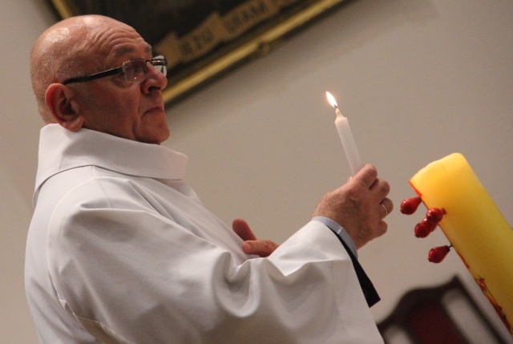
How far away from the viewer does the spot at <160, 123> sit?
About 5.1 feet.
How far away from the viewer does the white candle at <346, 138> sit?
About 4.4 feet.
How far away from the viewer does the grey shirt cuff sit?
About 4.6 feet.
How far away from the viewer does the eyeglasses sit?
About 5.0 feet.
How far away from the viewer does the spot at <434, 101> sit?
About 6.5 feet.
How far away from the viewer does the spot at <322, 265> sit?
About 4.4 feet.
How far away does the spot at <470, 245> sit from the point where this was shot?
About 4.4 feet.
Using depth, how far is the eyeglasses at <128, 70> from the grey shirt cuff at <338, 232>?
About 1.3 feet.
